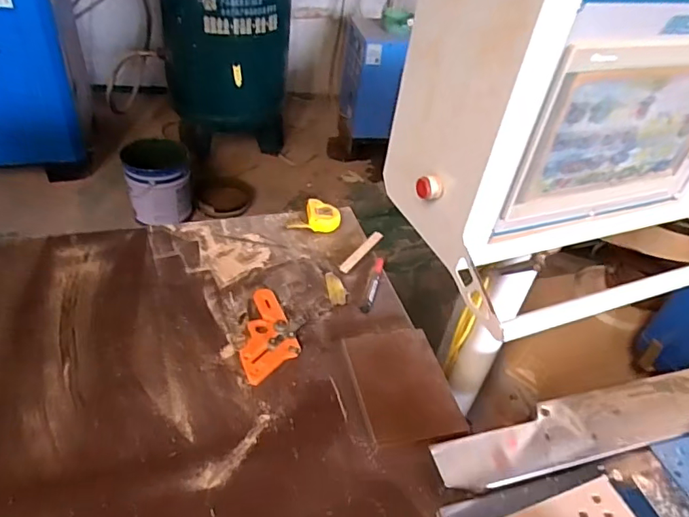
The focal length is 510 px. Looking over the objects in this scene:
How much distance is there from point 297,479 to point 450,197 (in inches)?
15.98

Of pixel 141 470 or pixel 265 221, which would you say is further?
pixel 265 221

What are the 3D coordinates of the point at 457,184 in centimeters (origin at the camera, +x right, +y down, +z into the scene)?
(12.2, -8.0, 55.2)

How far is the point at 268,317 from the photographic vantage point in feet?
2.737

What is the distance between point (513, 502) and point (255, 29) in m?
2.252

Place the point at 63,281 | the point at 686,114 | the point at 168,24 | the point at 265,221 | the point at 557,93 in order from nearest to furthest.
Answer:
the point at 557,93 < the point at 686,114 < the point at 63,281 < the point at 265,221 < the point at 168,24

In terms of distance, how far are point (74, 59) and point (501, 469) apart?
8.119 ft

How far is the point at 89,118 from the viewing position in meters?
2.487

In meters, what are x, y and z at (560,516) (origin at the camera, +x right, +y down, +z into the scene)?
(0.263, 0.315, 0.620)

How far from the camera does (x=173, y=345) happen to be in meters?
0.782

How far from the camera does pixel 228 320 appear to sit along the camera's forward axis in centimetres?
83.3

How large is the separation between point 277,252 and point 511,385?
63.3cm

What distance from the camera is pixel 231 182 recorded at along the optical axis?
8.141 feet

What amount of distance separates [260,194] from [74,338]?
1.749 m

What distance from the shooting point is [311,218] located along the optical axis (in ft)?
3.403

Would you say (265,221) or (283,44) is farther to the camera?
(283,44)

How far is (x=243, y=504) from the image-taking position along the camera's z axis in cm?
62.3

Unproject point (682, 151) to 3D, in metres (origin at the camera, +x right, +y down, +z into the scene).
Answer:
(0.411, -0.130, 0.621)

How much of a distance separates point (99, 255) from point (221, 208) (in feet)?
4.864

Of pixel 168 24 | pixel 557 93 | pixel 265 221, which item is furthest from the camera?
pixel 168 24

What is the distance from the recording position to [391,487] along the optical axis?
655 mm

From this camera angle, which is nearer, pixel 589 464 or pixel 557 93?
pixel 557 93

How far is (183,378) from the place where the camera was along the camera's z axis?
0.741 m
